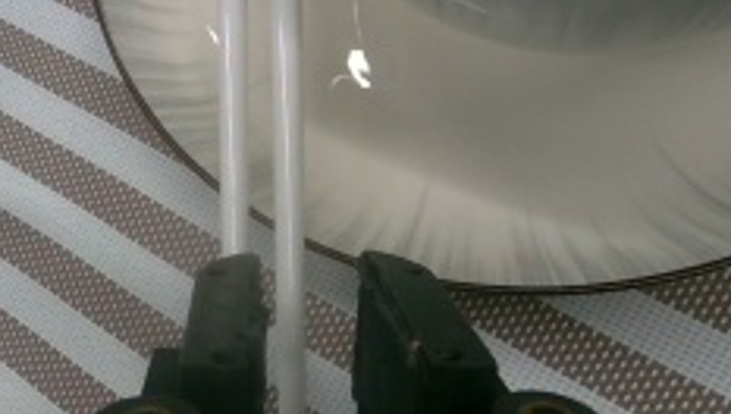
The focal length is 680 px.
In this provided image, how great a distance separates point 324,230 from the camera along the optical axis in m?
0.134

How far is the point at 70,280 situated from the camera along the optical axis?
0.164 metres

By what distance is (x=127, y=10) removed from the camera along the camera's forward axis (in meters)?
0.146

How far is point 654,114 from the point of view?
0.149 m

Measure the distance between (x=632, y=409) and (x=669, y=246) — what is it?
0.039 metres

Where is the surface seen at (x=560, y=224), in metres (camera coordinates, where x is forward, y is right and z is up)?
(0.142, 0.037, -0.004)

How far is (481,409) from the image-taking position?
0.245ft

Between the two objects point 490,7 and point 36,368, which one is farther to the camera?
point 36,368

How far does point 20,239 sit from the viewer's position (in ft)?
0.551

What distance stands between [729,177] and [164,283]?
11.9 cm

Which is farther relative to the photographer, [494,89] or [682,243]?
[494,89]

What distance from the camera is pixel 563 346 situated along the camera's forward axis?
0.489 feet

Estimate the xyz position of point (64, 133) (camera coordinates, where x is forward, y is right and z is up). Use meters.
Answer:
(0.173, -0.080, 0.020)

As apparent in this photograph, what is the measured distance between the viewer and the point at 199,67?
15.0 cm

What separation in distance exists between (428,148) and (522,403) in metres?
0.086

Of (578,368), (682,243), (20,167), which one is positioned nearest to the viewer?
(682,243)

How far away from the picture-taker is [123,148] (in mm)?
170

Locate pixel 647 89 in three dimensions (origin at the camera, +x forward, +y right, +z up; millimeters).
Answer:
(151, 55, 23)

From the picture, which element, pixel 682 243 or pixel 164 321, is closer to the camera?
pixel 682 243

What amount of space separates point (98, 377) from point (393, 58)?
10.3 centimetres

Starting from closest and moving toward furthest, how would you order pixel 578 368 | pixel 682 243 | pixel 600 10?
1. pixel 600 10
2. pixel 682 243
3. pixel 578 368

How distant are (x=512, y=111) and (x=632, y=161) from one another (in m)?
0.025

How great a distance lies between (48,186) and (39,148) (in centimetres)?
1.1
